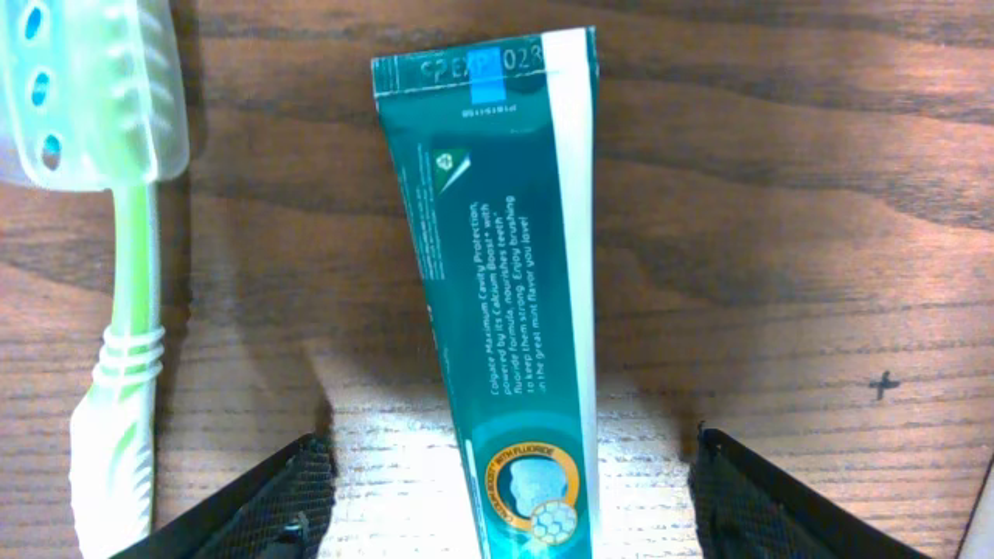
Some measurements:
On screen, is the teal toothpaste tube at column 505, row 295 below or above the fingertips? The teal toothpaste tube at column 505, row 295 appears above the fingertips in the image.
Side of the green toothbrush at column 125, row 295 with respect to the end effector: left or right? From the hand's current position, the green toothbrush at column 125, row 295 is to the left.
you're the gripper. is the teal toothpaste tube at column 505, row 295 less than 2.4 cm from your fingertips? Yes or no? No.
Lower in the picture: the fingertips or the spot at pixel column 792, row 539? The spot at pixel column 792, row 539 is lower in the picture.
